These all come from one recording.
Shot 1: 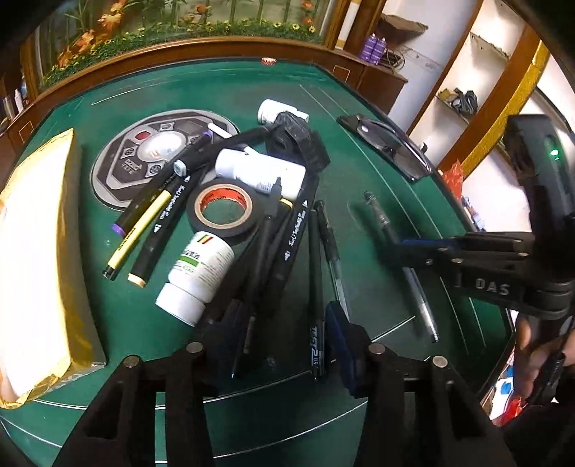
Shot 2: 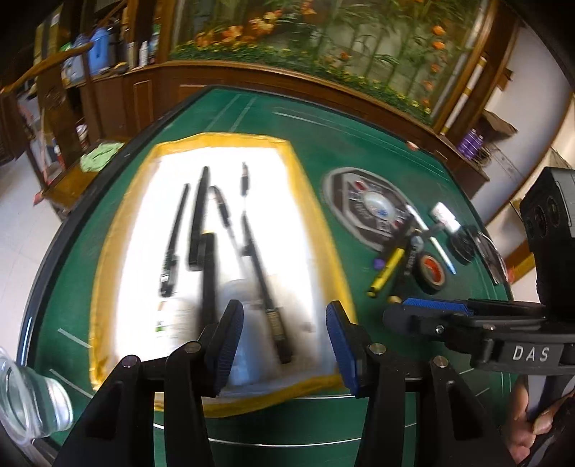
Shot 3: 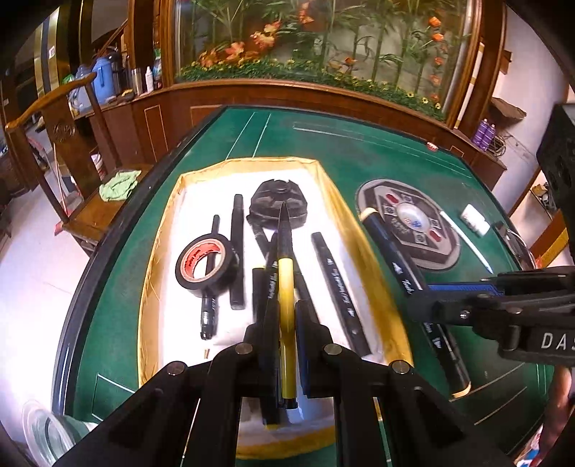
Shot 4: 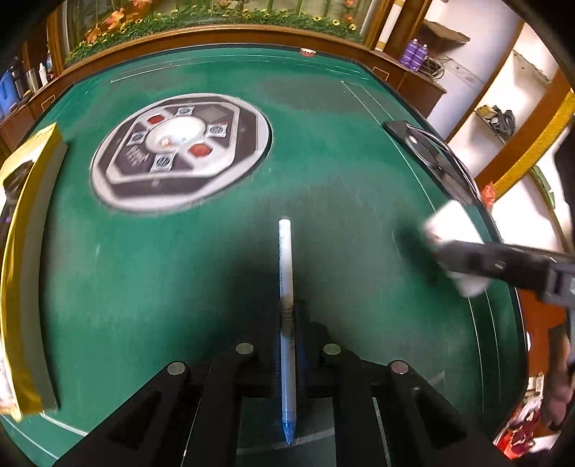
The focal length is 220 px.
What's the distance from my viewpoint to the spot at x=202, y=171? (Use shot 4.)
roughly 167mm
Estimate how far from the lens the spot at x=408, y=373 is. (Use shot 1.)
roughly 60mm
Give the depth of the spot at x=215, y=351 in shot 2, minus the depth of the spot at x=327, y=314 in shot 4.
-62mm
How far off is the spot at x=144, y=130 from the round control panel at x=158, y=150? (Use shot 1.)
roughly 66mm
